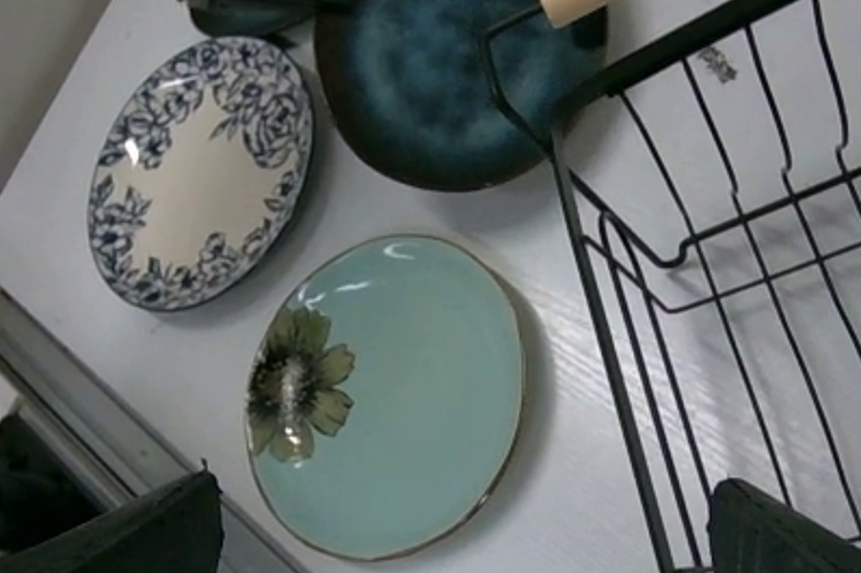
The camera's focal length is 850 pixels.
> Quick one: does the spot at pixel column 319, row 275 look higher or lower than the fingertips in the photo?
higher
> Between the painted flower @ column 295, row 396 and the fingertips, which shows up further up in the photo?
the painted flower @ column 295, row 396
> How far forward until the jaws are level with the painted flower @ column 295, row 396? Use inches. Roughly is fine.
10 in
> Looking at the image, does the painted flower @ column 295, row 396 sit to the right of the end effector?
no
